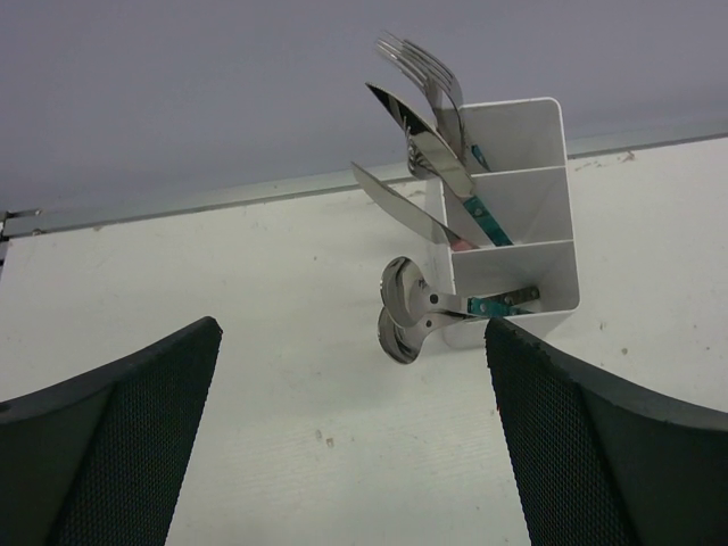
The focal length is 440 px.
1. Point (499, 38) is it farther from camera than point (18, 232)?
a. Yes b. No
b
2. How much distance separates the camera from point (266, 509)?
a. 21.2 centimetres b. 33.8 centimetres
b
3. Say how much deeper point (408, 124) sits than point (175, 362).
a. 11.4 centimetres b. 16.8 centimetres
b
4. From this vantage point, how far off is point (698, 388)?
a. 52.8 centimetres b. 36.4 centimetres
b
